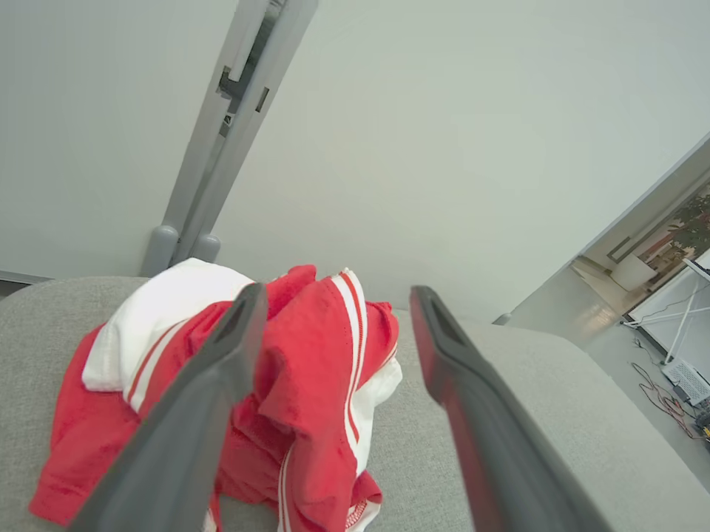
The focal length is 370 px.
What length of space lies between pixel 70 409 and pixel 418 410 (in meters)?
0.301

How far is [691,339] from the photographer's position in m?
2.761

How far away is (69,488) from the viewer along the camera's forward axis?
0.168 meters

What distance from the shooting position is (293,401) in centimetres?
14.1

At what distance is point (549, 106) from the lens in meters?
0.683

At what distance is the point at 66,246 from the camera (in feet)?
1.720

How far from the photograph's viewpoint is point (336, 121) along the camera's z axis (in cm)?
55.5

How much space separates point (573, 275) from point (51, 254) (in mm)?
4055

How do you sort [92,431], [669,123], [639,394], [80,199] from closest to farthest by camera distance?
[92,431] < [80,199] < [669,123] < [639,394]

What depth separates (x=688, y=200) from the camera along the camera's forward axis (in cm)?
371.7

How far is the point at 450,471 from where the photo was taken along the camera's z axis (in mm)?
340

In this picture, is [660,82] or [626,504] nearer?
[626,504]

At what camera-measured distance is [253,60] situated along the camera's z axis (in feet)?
1.513

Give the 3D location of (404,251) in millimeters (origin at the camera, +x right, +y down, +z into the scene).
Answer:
(108, -31, 818)

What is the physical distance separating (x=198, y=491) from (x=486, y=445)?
52 mm

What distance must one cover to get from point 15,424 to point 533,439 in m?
0.281

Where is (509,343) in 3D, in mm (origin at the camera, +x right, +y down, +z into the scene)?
(286, 145, 697)

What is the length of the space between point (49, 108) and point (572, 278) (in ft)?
13.114

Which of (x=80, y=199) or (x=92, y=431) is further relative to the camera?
(x=80, y=199)

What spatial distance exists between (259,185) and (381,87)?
0.788 feet

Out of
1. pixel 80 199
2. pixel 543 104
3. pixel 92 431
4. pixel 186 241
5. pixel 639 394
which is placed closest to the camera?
pixel 92 431

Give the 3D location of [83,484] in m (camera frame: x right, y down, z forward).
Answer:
(-0.140, 0.114, 0.172)

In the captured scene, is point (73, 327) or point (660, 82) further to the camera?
point (660, 82)
